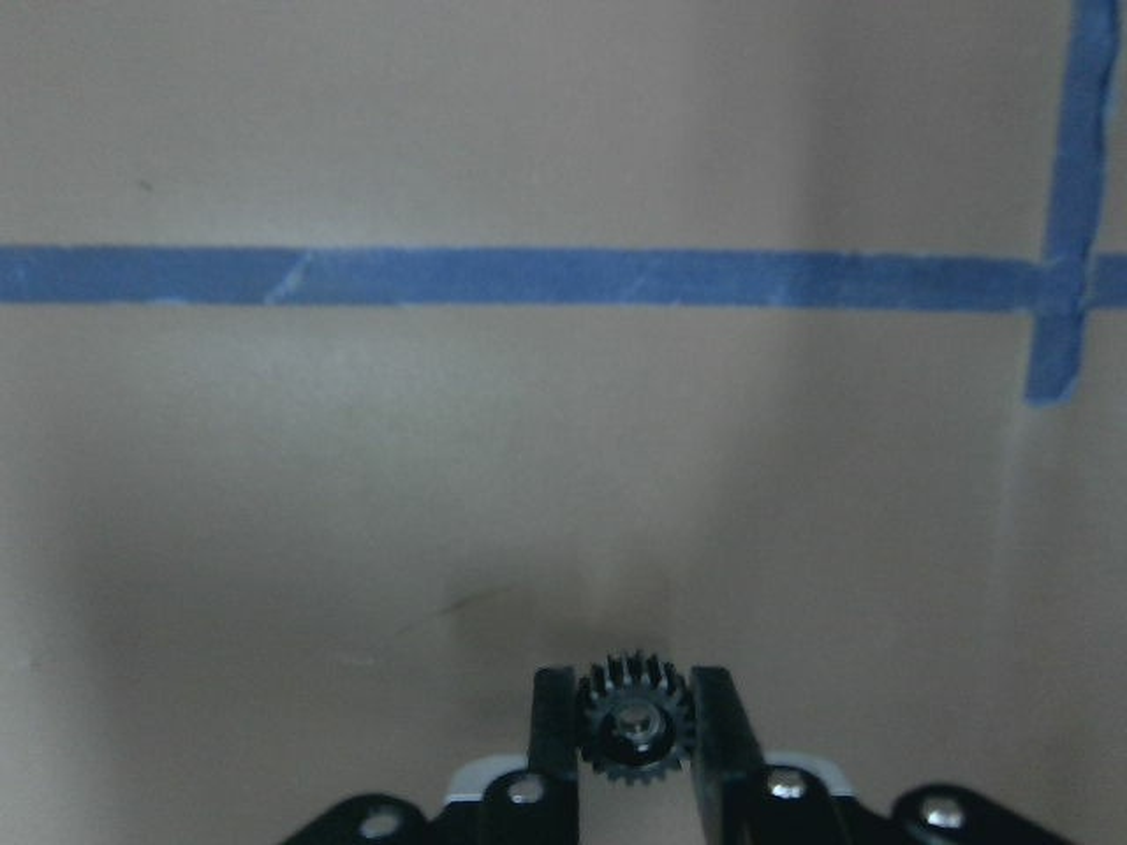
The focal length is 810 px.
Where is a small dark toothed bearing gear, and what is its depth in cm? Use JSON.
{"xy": [636, 705], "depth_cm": 15.0}
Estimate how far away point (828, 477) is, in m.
0.170
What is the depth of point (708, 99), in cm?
15.7
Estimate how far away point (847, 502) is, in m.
0.171
